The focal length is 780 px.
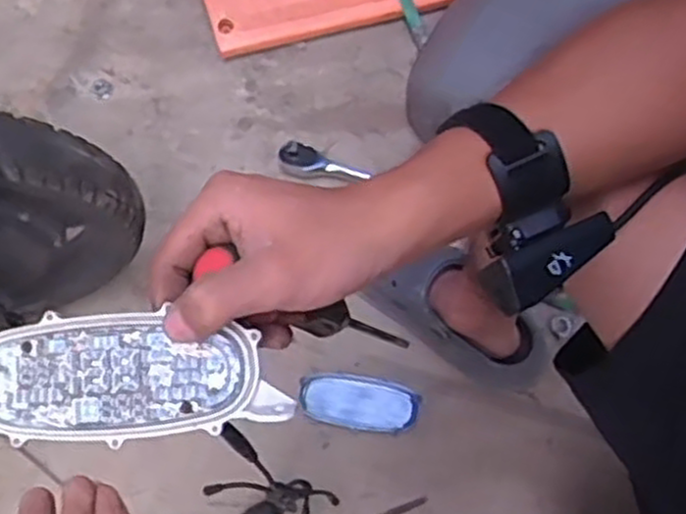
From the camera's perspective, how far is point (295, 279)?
0.329m

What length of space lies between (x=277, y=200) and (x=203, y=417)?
9.9 cm

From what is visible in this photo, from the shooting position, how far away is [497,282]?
397 millimetres

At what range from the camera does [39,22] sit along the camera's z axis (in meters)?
1.059

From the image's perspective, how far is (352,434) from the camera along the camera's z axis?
2.750 ft

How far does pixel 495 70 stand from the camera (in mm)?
902

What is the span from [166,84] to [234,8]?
13.5 centimetres

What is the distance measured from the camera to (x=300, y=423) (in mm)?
843

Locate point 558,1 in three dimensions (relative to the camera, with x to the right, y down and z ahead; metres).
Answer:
(0.270, -0.319, 0.978)

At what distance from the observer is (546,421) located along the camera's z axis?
841 mm

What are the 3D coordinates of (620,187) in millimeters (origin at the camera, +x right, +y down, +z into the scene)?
(148, -37, 416)

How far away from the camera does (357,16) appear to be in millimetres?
1052

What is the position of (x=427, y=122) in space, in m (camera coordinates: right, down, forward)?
(0.101, -0.162, 0.937)

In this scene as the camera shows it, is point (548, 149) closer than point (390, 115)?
Yes

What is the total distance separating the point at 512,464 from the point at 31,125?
1.879 feet

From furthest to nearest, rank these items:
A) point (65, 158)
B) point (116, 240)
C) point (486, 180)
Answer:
point (116, 240) → point (65, 158) → point (486, 180)

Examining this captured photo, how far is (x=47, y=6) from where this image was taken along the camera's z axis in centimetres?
107.1

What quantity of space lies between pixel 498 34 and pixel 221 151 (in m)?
0.363

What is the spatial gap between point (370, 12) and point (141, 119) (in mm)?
336

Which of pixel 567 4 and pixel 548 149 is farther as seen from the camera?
pixel 567 4

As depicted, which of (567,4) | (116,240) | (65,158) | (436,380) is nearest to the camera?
(65,158)

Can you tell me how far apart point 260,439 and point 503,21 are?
1.807ft

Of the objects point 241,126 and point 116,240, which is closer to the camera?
point 116,240
